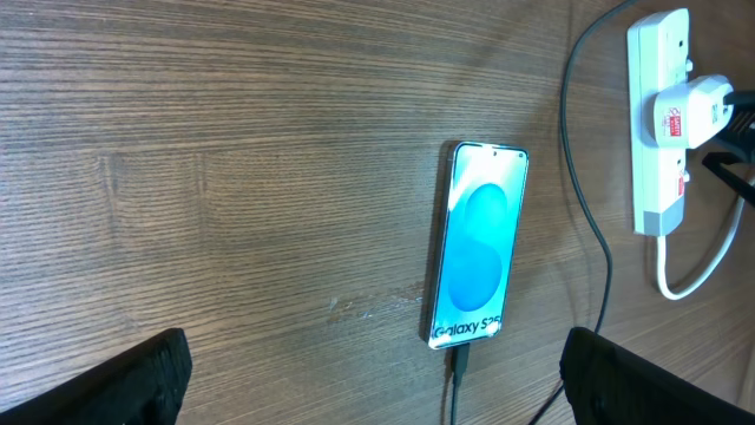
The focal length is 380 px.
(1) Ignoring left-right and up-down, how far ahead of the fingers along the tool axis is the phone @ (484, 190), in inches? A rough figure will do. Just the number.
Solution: 7
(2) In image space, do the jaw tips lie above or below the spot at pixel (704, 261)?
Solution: below
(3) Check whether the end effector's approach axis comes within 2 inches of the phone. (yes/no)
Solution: no
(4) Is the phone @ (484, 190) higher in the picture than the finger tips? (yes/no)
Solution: yes
